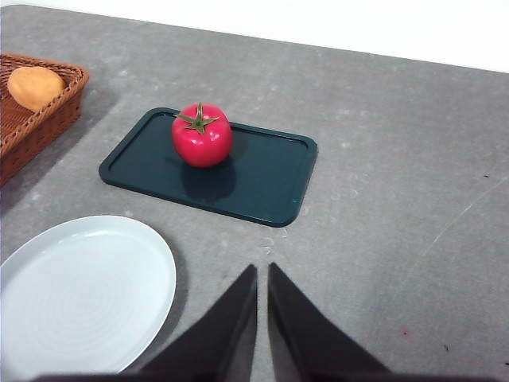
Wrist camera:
Tell me how wide the tomato is.
7.3 cm
Give me the direct distance from the tomato seen at x=202, y=134 to the plate seen at x=48, y=334.
25.7 cm
